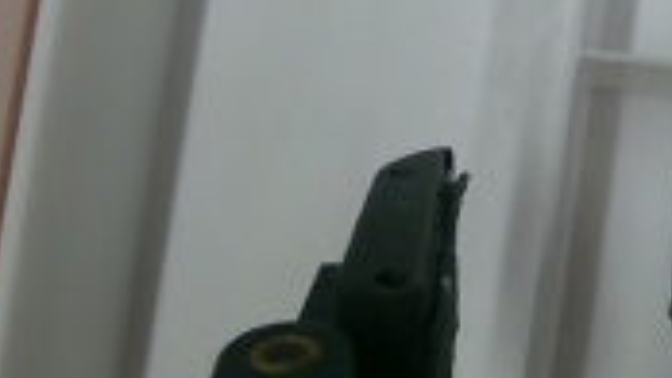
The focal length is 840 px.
Depth to the white divider wall @ (585, 187), please. Tell me briefly. 0.137 m.
What's the distance to the spot at (187, 160) from the camera position? Tell me briefly. I'd say 0.167 m.
Work out how far the spot at (608, 248) is from the camera's viewpoint. Tell me briefly. Close to 0.135 m.
What's the distance to the spot at (407, 136) from the camera position? Tell me briefly. Approximately 0.150 m.
The spot at (565, 106) is how far from the camera? Tell me briefly. Estimated at 0.136 m.
Report the point-to-point distance between the spot at (407, 136) and the white divider wall @ (585, 187). Tell me briefly. Somewhere around 0.033 m.
